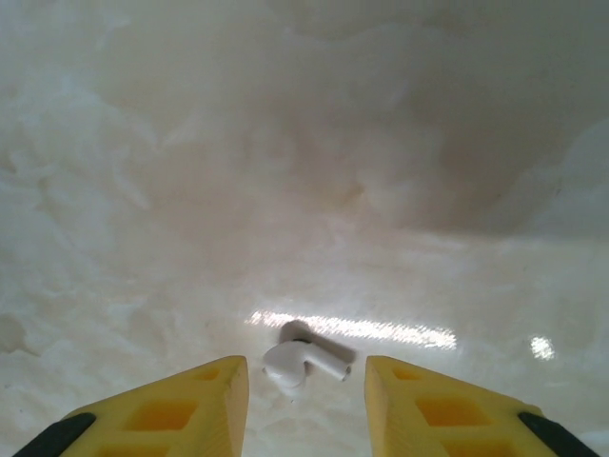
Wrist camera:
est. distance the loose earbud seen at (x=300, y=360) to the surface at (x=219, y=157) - 8.1 cm
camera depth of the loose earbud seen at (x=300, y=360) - 14.4 cm
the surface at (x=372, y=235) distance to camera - 12.3 cm
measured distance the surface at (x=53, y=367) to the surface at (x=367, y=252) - 19.8 cm
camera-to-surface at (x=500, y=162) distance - 10.4 cm
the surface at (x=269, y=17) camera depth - 10.9 cm
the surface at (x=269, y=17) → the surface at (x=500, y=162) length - 7.9 cm
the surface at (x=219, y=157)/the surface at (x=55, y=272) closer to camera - the surface at (x=219, y=157)
